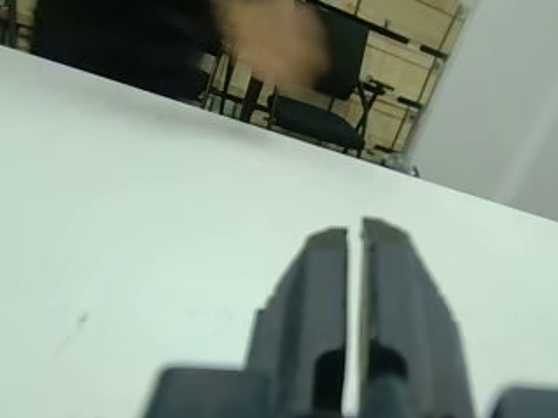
Estimate the distance between the camera and point 168,327. Measure in meters. Tell me briefly.
Answer: In this image, the depth of point 168,327 is roughly 0.267m.
I'd like the distance from the camera to point 476,200. Measure in meters. Tell me briefly.
Answer: The depth at point 476,200 is 0.749m.
Tell me the distance between the camera and point 319,168. Measure in meters. Tell me briefly.
Answer: Point 319,168 appears at a camera distance of 0.624m.
Would you say point 294,236 lies more than 0.27m from where the camera is? Reply YES or NO.
Answer: YES
